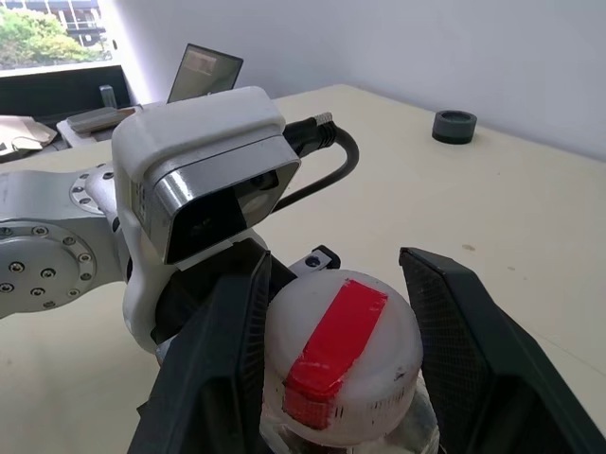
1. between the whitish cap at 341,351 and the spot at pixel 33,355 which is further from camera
spot at pixel 33,355
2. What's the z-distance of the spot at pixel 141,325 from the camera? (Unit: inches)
6.0
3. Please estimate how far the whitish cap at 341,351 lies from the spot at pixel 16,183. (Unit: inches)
7.3
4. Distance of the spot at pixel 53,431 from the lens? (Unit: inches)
9.1
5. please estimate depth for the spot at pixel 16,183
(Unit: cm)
18.1
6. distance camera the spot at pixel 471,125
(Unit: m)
0.589
